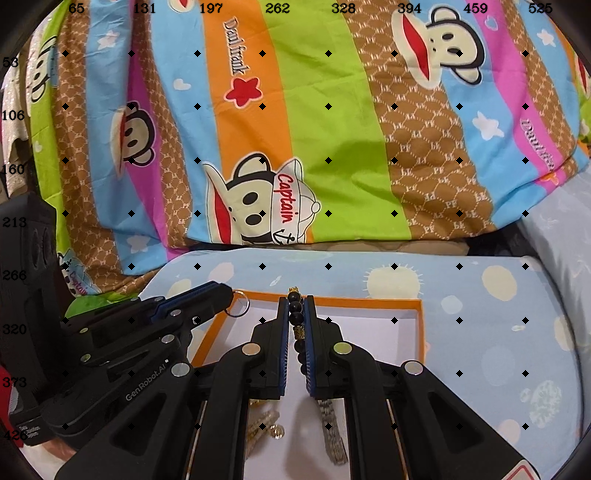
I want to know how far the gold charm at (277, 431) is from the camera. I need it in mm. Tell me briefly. 149 millimeters from the camera.
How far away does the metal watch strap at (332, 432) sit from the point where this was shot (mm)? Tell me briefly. The metal watch strap at (332, 432) sits about 138 millimeters away.
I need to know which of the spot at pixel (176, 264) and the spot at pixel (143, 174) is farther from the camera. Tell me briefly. The more distant is the spot at pixel (143, 174).
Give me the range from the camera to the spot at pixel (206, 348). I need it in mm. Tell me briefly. It's 211 millimeters away.
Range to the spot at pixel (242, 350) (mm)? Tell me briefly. Approximately 73 millimeters.
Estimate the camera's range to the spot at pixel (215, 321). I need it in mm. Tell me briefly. Estimated at 228 millimeters.
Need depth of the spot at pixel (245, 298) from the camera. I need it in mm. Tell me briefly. Approximately 260 millimeters.
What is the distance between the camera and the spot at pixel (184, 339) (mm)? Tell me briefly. That's 102 millimeters.
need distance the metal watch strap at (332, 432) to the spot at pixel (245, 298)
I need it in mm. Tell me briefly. Roughly 176 millimeters.
